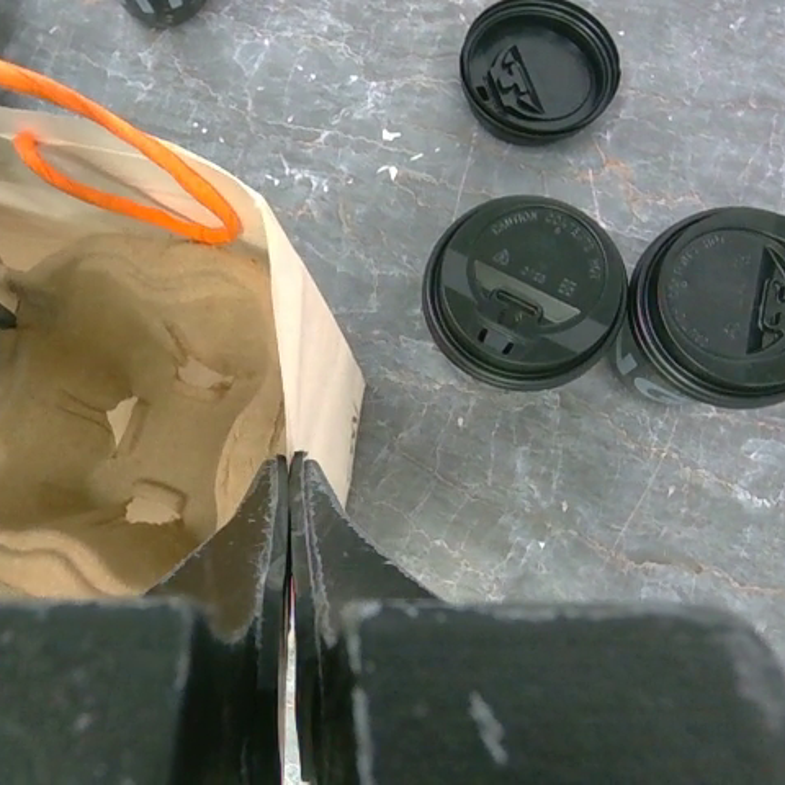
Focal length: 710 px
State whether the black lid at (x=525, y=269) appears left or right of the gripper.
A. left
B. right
B.
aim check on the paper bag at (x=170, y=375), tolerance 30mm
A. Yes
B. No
B.
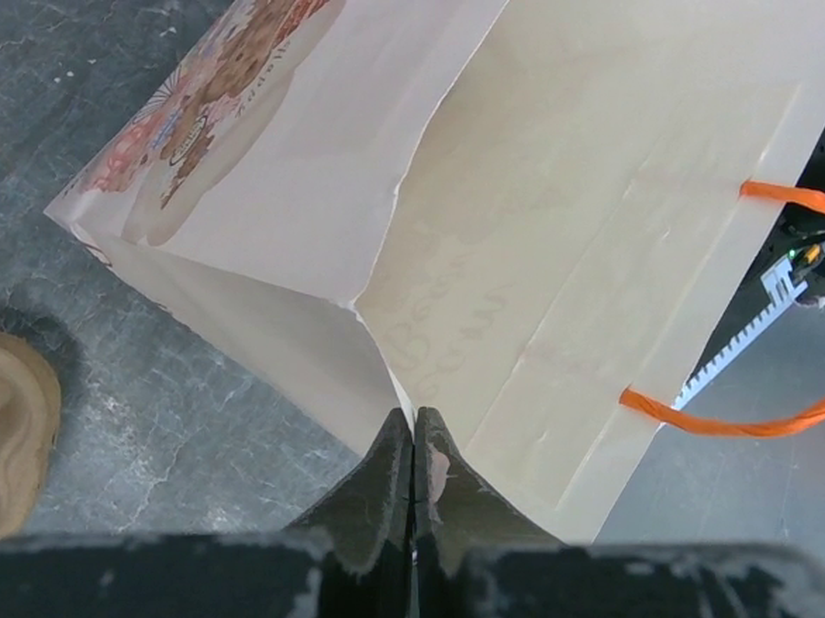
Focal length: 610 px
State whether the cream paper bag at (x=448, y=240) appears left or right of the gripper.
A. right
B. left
A.
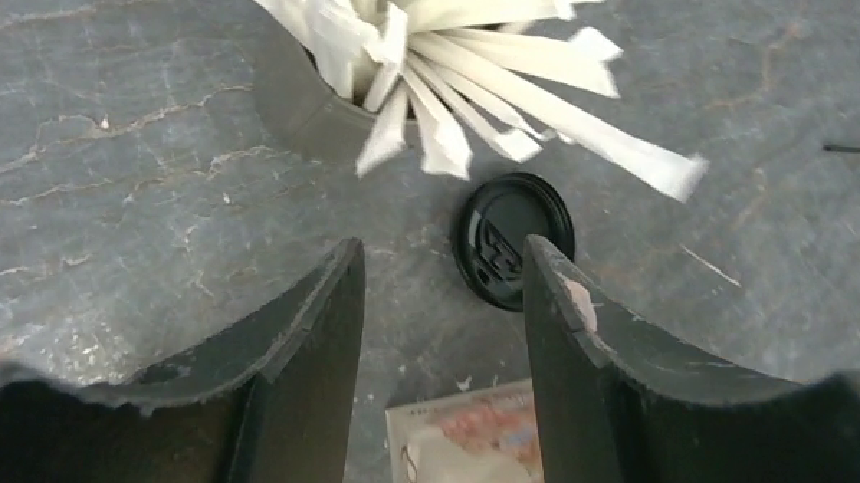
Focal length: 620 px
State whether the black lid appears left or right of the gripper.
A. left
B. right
B.
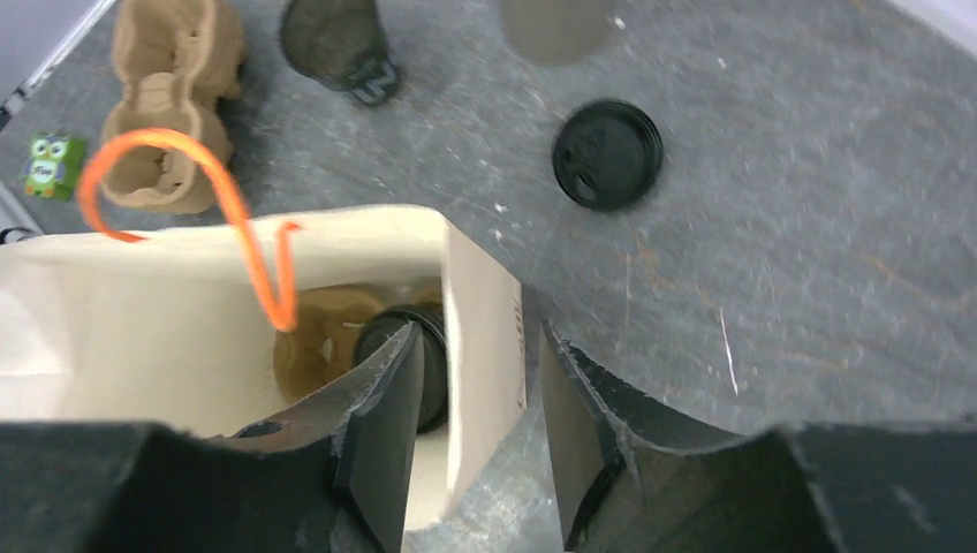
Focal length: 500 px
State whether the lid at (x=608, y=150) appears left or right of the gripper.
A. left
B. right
B.
